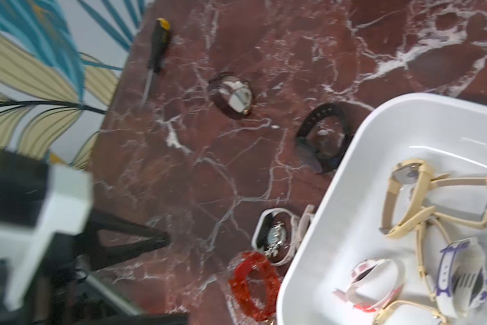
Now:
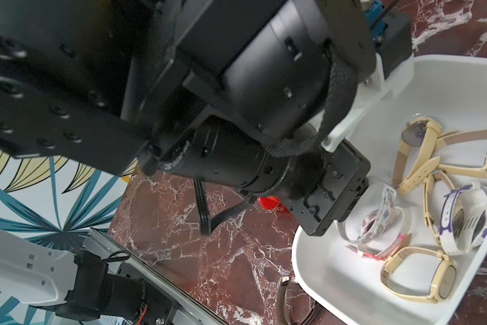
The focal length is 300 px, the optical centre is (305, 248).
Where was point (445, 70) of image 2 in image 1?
[440, 111]
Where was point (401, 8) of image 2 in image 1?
[388, 14]
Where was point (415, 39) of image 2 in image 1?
[404, 55]
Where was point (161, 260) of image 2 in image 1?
[122, 279]
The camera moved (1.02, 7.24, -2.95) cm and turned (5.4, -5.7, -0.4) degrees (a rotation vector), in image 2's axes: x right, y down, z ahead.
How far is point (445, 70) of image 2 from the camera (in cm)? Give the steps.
Match in image 1: (440, 111)
Lens distortion: small, but non-square pixels can throw off triangulation
Depth by eye ≈ 28.5 cm
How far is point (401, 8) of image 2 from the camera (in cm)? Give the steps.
Match in image 1: (388, 14)
Lens distortion: small, but non-square pixels can throw off triangulation
Depth by eye ≈ 40.1 cm
